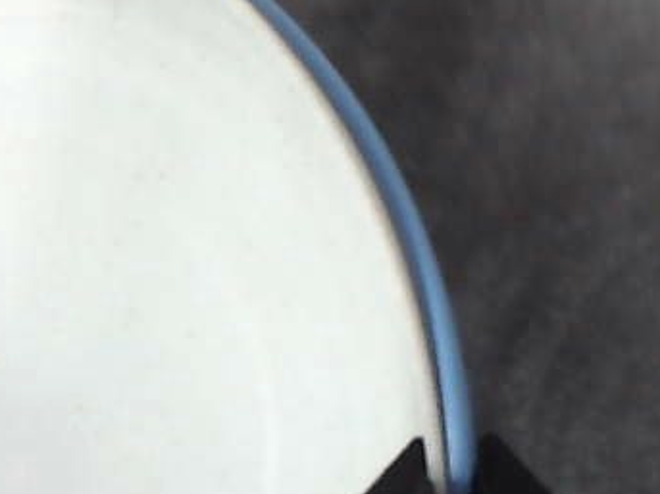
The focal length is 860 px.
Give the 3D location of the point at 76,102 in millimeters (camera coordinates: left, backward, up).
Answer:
(48, -175, 28)

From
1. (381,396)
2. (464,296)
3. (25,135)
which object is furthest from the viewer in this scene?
(464,296)

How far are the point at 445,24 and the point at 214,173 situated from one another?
0.102 meters

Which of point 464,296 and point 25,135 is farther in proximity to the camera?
point 464,296

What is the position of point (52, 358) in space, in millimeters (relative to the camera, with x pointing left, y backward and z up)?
(52, -175, -21)

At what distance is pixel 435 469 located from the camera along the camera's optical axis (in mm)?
108

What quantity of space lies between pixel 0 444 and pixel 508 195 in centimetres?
12.2

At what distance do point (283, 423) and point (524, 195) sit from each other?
9.0 cm

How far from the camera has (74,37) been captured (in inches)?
6.83

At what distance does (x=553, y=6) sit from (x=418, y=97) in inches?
1.66

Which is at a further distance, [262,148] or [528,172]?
[528,172]

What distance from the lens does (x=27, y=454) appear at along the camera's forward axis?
0.575ft

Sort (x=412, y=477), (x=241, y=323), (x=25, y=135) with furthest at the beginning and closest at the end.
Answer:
(x=25, y=135) → (x=241, y=323) → (x=412, y=477)

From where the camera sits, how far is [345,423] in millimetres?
142

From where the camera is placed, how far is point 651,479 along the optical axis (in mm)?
174

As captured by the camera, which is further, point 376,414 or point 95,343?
point 95,343

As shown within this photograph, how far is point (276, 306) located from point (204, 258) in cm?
1.8

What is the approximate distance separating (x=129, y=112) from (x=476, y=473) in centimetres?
9.9

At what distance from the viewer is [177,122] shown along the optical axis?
16.5cm

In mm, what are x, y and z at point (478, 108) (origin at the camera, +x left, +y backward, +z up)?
(-38, -221, 36)

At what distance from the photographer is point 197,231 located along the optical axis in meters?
0.163

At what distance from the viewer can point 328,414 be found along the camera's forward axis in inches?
5.70

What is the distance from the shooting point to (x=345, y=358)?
0.144 metres
